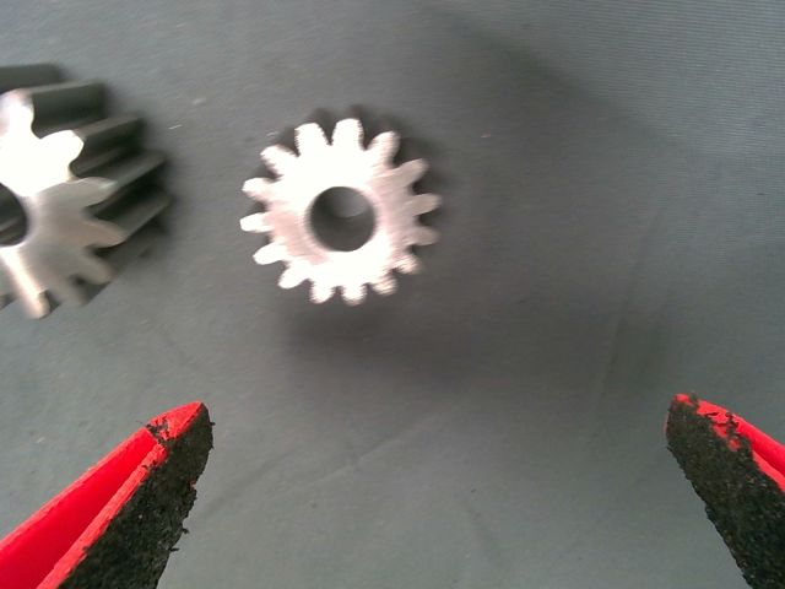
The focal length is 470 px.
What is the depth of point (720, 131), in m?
0.12
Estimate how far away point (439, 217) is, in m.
0.13
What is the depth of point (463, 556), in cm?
20.0
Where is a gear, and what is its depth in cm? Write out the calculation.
Pixel: (325, 165)
Edges: (337, 287), (343, 120)
Apparent size = sqrt((343 - 337)^2 + (287 - 120)^2) = 167 px
True size: about 3.8 cm
Depth = focal length * true size / apparent size = 470 * 3.8 / 167 = 10.7 cm
